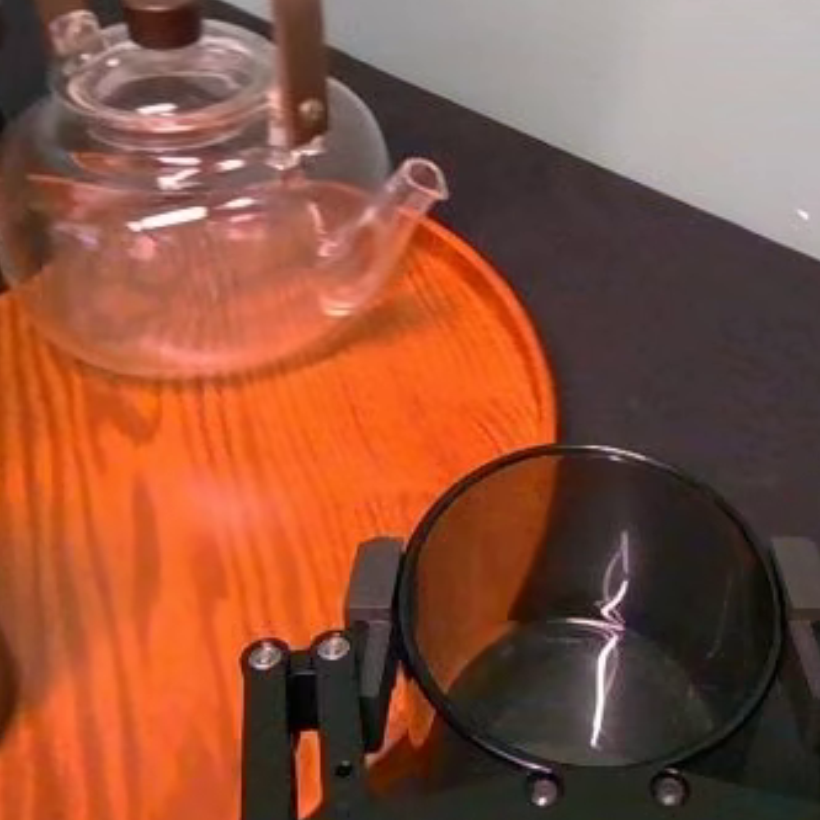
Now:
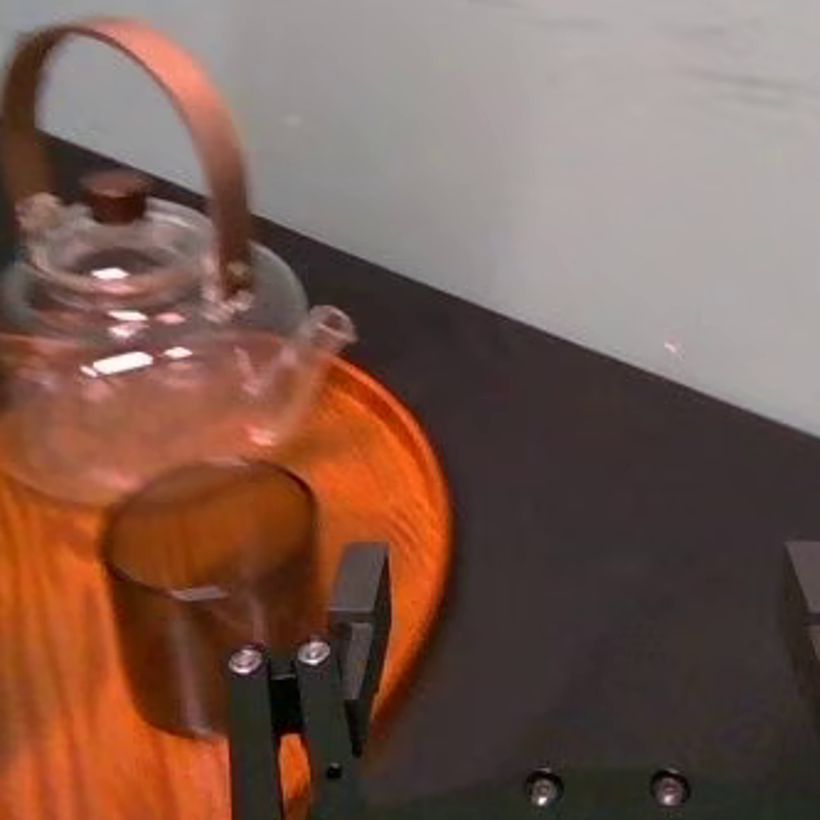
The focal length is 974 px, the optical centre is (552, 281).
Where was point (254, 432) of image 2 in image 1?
[329, 301]
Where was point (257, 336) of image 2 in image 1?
[330, 188]
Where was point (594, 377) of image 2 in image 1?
[714, 248]
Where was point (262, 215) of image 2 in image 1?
[337, 47]
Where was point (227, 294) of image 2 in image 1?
[296, 137]
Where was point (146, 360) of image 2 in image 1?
[201, 213]
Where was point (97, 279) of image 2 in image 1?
[142, 115]
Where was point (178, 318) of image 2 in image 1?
[238, 164]
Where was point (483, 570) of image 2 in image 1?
hidden
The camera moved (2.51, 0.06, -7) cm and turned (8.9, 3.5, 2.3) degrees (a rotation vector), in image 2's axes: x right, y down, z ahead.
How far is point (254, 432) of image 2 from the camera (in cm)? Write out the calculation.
Match in image 1: (329, 301)
Lens distortion: small
Corrected for the turn = (329, 301) rotated by (-8.9, -3.5, -2.3) degrees = (265, 466)
Shift in y = 466 - 432 = 34 px
Pixels from centre = 466 - 281 = 185 px
Depth = (focal length * move down - pixels from centre * move ahead) / shift = (974 * 0.06 - 185 * (-7)) / 34 = (58.44 - (-1295)) / 34 = 1353.44 / 34 = 39.8 cm
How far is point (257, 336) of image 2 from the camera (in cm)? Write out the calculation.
Match in image 1: (330, 188)
Lens distortion: small
Corrected for the turn = (330, 188) rotated by (-8.9, -3.5, -2.3) degrees = (266, 350)
Shift in y = 350 - 336 = 14 px
Pixels from centre = 350 - 281 = 69 px
Depth = (focal length * move down - pixels from centre * move ahead) / shift = (974 * 0.06 - 69 * (-7)) / 14 = (58.44 - (-483)) / 14 = 541.44 / 14 = 38.7 cm
